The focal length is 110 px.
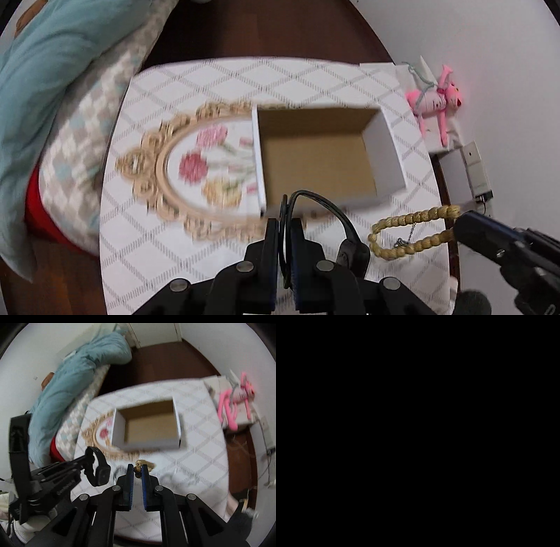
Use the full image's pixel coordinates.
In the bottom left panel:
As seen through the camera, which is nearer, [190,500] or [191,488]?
[190,500]

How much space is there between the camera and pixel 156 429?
1.095ft

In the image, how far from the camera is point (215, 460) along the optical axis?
23.8cm

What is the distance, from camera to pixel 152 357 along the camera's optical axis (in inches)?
49.37

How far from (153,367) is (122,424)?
1220 mm

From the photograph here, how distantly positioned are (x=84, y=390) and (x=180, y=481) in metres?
0.710

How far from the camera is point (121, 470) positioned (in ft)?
1.074

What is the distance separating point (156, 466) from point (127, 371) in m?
1.442

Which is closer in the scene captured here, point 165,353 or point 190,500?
point 190,500

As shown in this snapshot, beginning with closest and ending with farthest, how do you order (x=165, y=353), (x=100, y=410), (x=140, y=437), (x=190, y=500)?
(x=190, y=500) < (x=140, y=437) < (x=100, y=410) < (x=165, y=353)

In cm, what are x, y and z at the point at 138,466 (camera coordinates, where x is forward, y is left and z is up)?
(13.0, -0.1, -3.2)

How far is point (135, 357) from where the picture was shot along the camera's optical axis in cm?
140.6

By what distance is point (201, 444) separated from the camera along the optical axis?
27.0cm

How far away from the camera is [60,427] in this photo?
1.546 feet

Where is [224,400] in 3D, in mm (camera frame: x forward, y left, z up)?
(492, -584, 263)

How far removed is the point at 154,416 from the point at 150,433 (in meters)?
0.062

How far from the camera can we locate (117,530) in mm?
253
